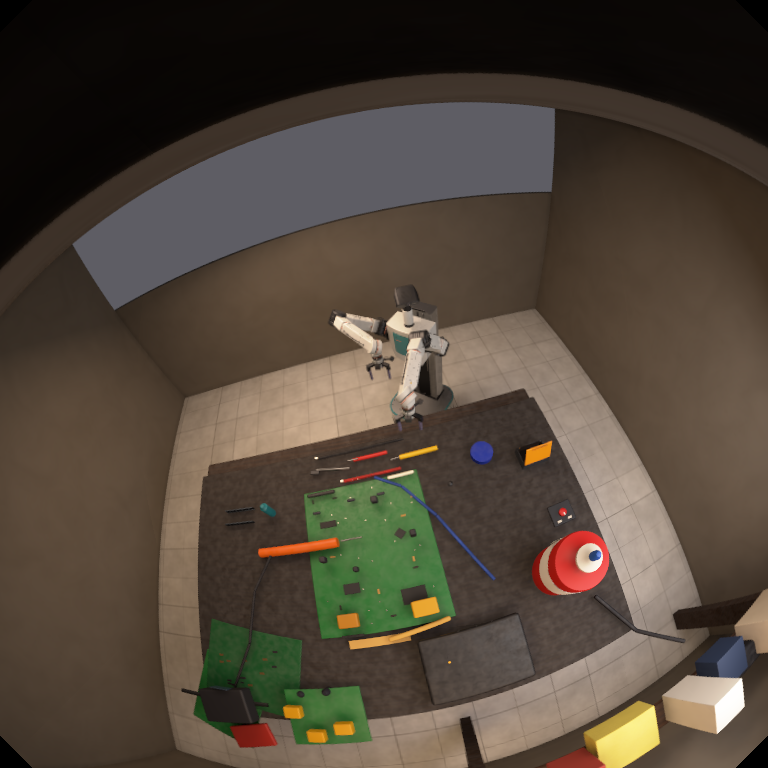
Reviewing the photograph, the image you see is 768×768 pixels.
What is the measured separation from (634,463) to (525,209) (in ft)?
9.070

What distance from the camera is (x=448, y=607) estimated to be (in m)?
1.297

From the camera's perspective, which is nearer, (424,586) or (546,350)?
(424,586)

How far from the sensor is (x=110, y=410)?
2285 mm

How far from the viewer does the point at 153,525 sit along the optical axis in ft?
7.990

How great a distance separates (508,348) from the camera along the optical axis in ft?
11.146

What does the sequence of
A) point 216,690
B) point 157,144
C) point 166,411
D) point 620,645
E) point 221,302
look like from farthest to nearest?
point 166,411, point 221,302, point 620,645, point 216,690, point 157,144

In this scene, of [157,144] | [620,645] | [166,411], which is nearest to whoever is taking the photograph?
[157,144]

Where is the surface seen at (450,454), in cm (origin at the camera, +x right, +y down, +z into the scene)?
(41.1, 43.6, 187.9)

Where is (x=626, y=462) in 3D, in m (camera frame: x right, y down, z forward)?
(2.283, 0.739, 2.274)

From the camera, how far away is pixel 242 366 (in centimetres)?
358.1

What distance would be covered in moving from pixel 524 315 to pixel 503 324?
1.201 ft

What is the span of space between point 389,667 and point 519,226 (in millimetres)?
3831

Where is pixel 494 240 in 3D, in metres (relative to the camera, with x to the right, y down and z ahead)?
(1.172, -1.521, 2.949)

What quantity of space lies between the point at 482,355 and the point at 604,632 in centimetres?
290.6

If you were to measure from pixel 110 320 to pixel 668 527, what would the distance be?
5.896 metres

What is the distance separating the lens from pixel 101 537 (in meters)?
1.698

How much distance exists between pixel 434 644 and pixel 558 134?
401.2cm

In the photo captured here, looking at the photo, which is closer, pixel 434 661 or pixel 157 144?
pixel 157 144

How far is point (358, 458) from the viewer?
1.937 metres

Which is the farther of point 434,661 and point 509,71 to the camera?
point 434,661

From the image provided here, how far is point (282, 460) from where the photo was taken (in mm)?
2089

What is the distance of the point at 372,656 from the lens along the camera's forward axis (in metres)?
1.180
